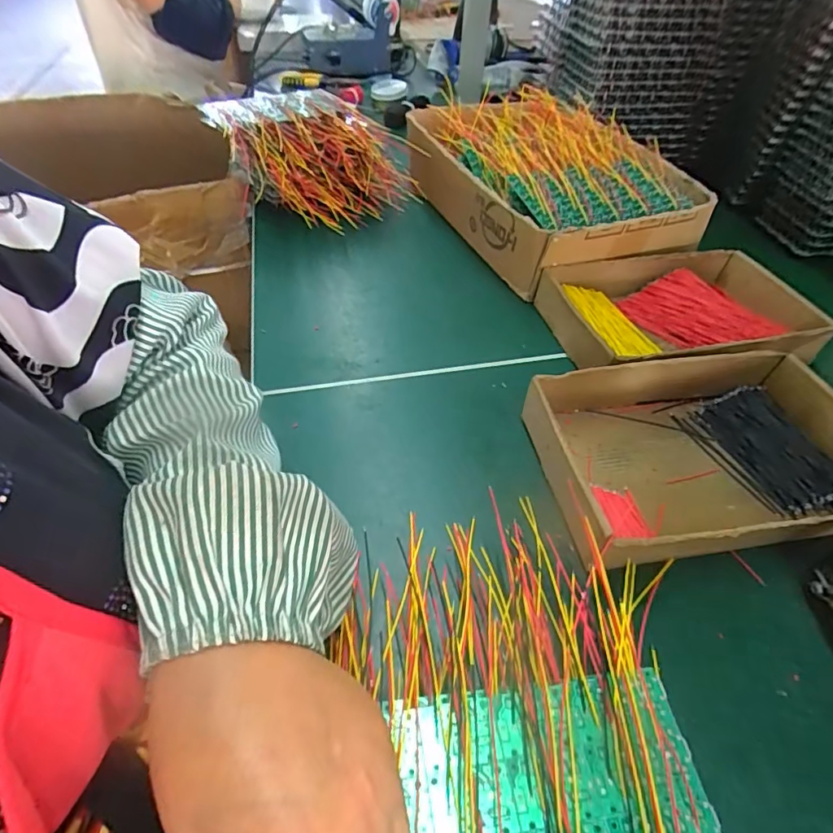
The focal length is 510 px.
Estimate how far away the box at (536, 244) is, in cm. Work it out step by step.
Edges: (407, 139), (716, 206)
Physical size ≈ 38.9 cm
Size in the image = √((716 - 407)² + (206 - 139)²) = 316 px
Depth = focal length · physical size / size in the image = 510 · 38.9 / 316 = 62.8 cm
